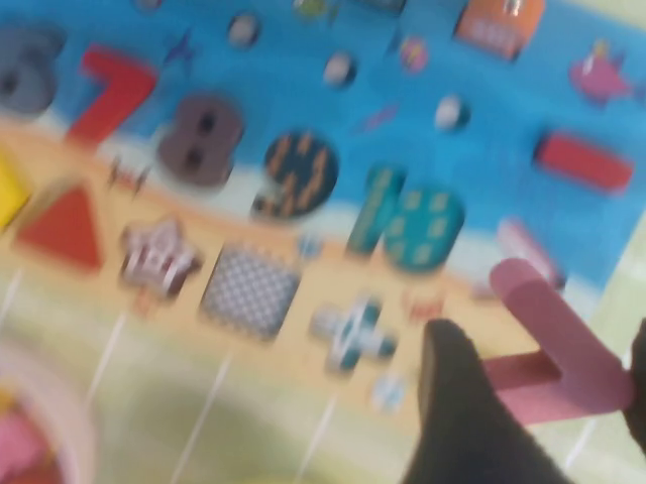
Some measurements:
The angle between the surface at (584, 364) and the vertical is 78 deg.
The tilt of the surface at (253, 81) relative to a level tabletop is 2 deg.
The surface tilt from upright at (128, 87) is 89 deg.
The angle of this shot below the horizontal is 81 deg.
